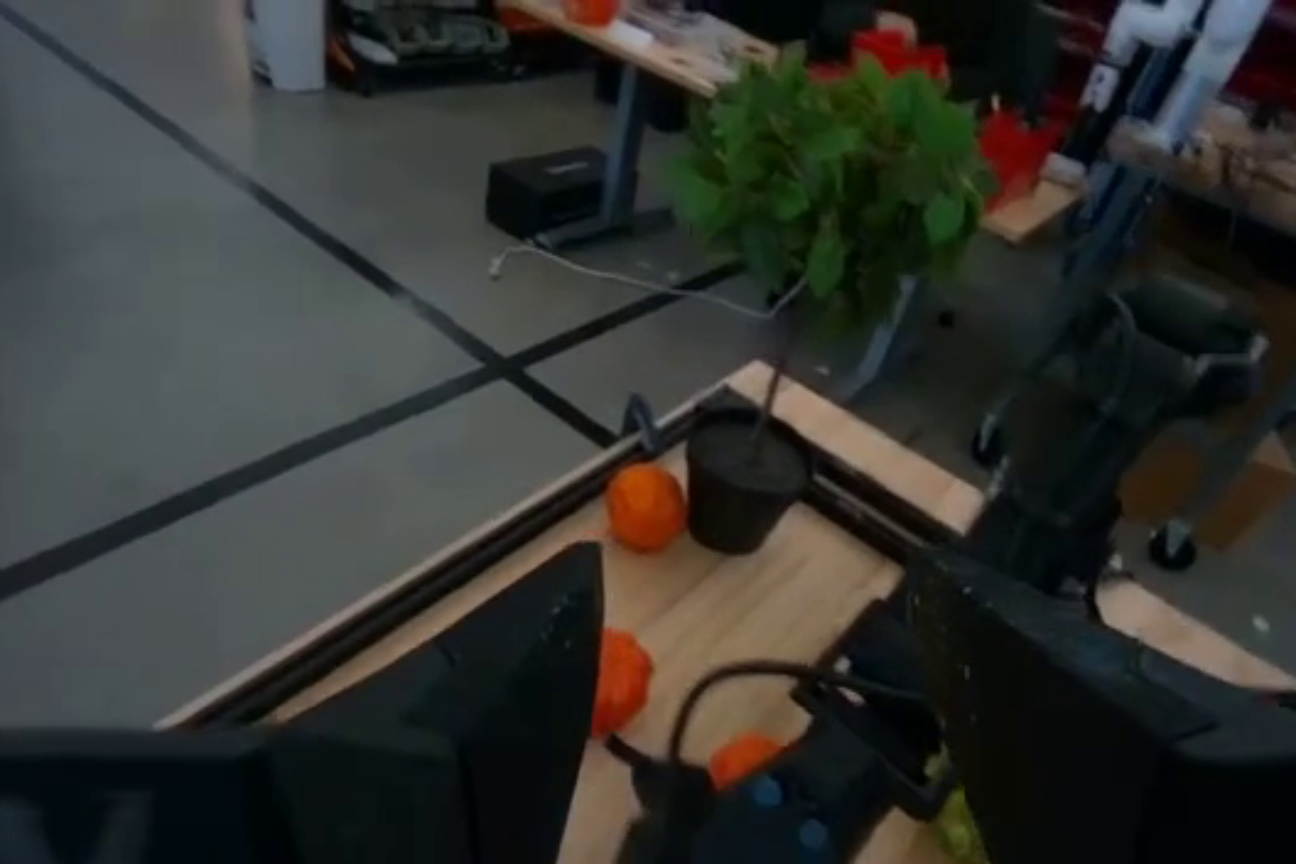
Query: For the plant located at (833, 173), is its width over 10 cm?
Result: yes
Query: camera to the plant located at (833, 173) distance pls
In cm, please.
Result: 50.3
